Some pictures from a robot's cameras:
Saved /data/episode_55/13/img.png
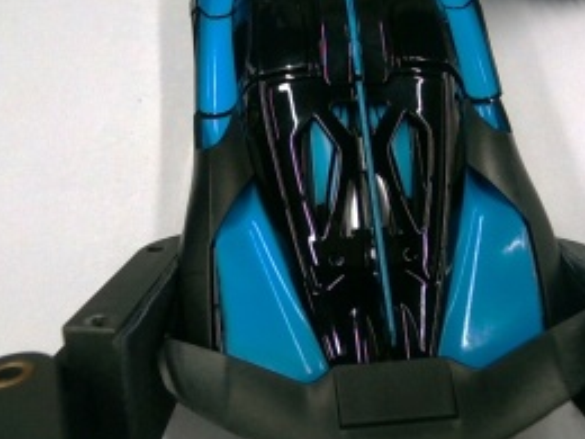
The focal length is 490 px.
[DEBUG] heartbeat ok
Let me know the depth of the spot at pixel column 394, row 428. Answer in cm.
5.7 centimetres.
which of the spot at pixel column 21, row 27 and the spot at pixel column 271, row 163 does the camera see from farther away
The spot at pixel column 21, row 27.
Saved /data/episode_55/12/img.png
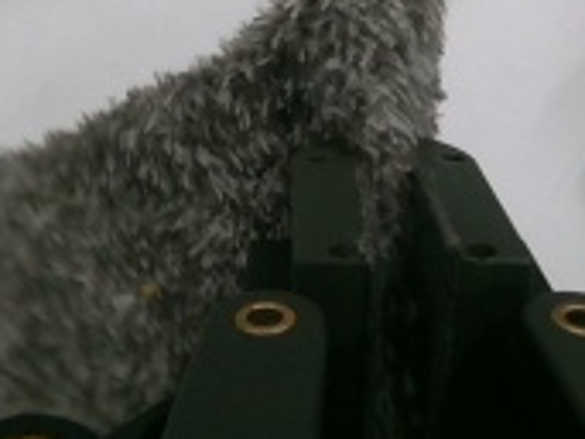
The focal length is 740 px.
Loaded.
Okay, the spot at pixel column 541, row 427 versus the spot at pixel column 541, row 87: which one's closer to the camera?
The spot at pixel column 541, row 427.
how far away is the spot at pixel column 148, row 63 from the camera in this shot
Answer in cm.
23.1 centimetres.
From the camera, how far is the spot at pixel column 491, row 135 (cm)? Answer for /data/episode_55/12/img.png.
21.6 centimetres.
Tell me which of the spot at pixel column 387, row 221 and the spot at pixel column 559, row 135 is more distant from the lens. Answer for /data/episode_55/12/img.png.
The spot at pixel column 559, row 135.
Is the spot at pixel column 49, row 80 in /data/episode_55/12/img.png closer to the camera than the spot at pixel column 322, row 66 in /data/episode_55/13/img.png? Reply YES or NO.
NO.
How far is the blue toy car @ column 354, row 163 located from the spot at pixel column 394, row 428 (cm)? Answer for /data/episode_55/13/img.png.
3.9 centimetres.
